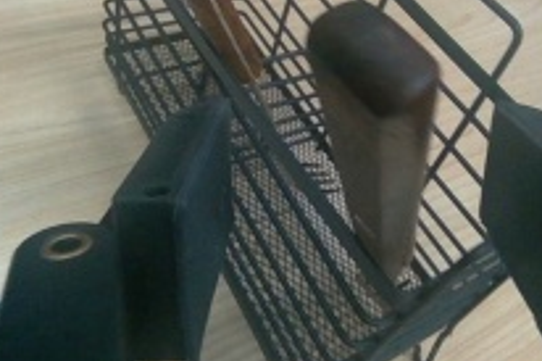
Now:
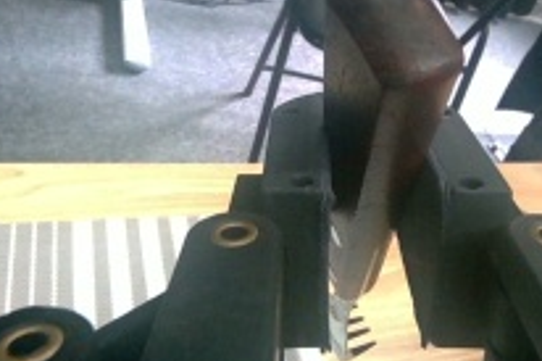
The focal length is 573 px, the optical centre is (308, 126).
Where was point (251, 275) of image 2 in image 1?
on the gripper
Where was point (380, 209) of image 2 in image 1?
on the gripper
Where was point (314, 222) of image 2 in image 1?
on the gripper
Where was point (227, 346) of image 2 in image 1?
on the gripper
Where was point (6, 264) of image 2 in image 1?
out of view
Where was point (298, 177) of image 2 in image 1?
on the gripper
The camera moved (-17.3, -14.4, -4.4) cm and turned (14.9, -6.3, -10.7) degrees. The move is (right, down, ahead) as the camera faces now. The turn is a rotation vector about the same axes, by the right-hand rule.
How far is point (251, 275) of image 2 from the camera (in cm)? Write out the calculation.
In image 1: it moves with the camera, so can't triangulate
Depth ≈ 6.4 cm
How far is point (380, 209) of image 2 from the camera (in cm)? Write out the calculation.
In image 1: it moves with the camera, so can't triangulate
Depth ≈ 9.0 cm
